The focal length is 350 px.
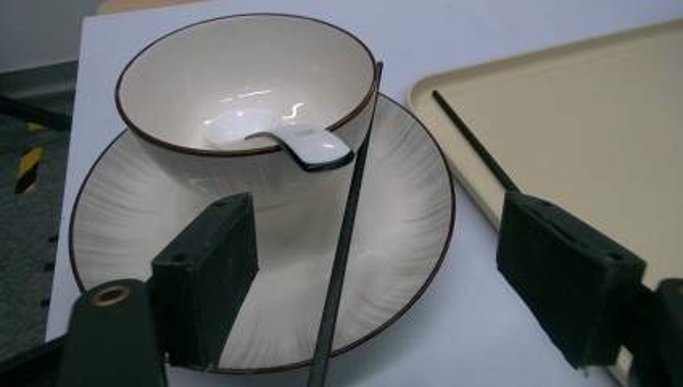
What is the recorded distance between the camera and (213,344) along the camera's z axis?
7.1cm

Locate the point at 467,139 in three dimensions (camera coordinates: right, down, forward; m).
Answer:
(0.085, -0.036, 0.234)

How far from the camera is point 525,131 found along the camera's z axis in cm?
24.4

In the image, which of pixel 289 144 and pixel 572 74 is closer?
pixel 289 144

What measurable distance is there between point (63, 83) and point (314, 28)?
141.8 cm

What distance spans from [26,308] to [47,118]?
2.063 ft

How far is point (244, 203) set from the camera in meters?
0.088

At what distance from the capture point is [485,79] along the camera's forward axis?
280mm

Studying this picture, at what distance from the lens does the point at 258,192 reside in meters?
0.146

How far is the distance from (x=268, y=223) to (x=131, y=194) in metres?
0.075

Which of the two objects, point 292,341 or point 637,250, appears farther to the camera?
point 637,250

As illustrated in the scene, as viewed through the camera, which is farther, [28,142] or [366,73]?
[28,142]

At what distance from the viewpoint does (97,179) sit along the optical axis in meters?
0.175

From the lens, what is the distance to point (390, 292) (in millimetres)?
152

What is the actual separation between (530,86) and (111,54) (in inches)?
13.82

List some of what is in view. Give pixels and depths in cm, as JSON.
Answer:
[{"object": "bowl", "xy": [242, 89], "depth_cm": 20.5}]

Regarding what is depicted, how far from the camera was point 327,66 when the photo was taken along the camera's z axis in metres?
0.198

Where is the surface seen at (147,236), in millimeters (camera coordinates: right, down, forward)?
(-99, 22, 178)
